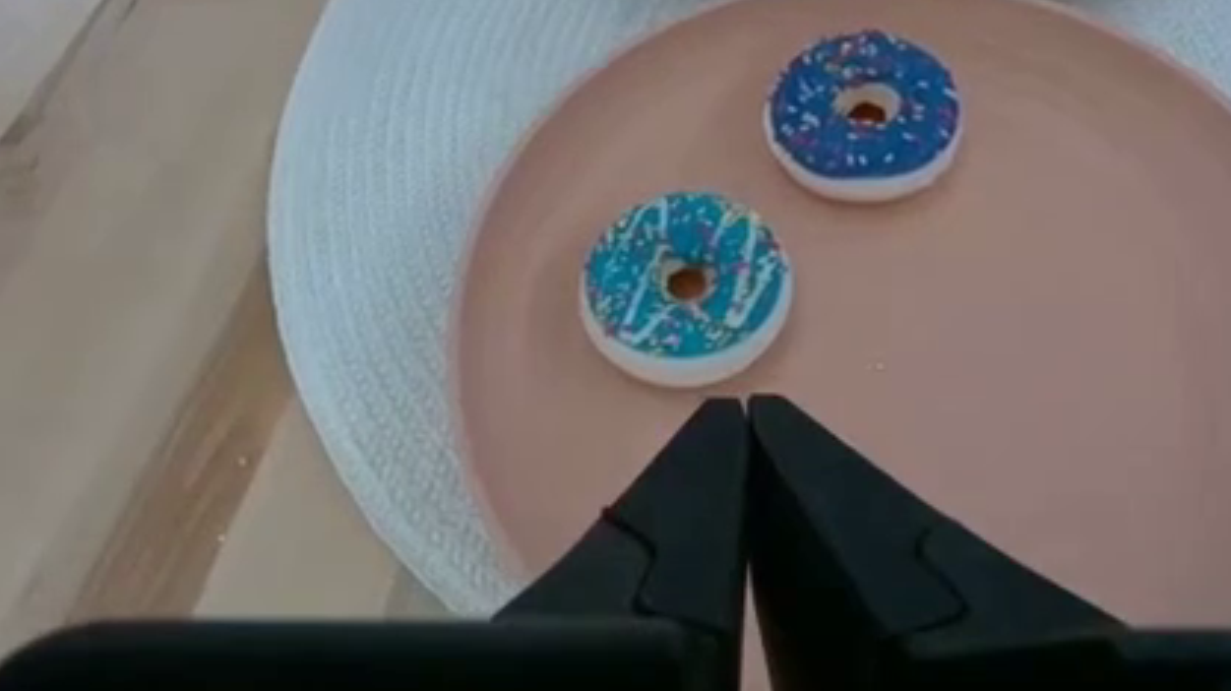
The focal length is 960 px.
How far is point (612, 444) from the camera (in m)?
0.209
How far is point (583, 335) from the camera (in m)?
0.224
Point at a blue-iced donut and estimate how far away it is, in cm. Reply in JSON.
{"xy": [686, 267], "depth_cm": 22.1}
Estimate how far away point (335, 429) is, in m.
0.228
